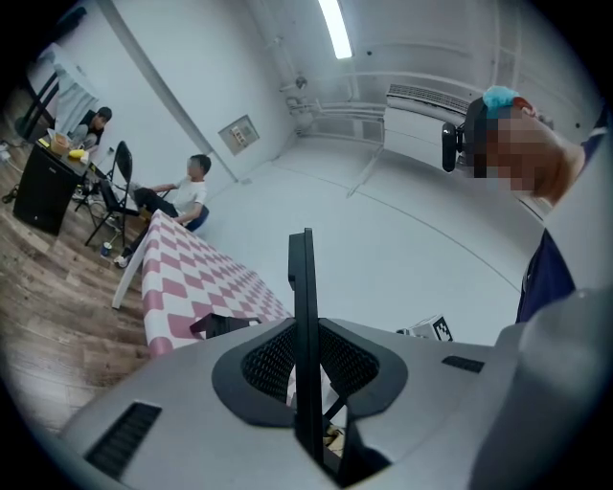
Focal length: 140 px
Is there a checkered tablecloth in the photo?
Yes, there is.
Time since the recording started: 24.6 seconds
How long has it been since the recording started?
24.6 seconds
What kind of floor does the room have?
The room has a brown wood-look plank floor.
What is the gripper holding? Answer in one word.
Nothing
What's the camera depth reading for the spot at (303, 307)?
around 10 cm
